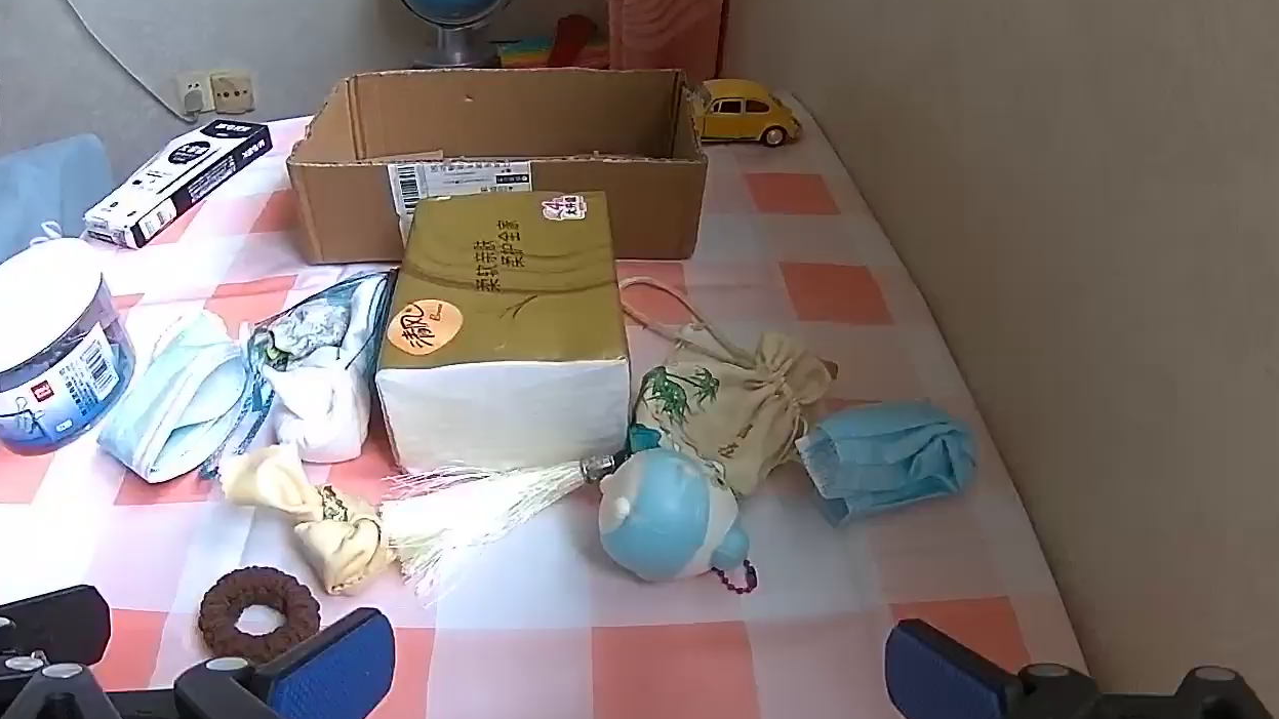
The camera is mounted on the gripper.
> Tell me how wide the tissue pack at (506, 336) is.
9.4 cm
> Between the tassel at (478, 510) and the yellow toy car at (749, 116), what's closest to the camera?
the tassel
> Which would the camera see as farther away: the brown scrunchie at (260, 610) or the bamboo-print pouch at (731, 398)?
the bamboo-print pouch
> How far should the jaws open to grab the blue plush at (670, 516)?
4.9 cm
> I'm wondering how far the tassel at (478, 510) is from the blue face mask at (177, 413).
14.4 cm
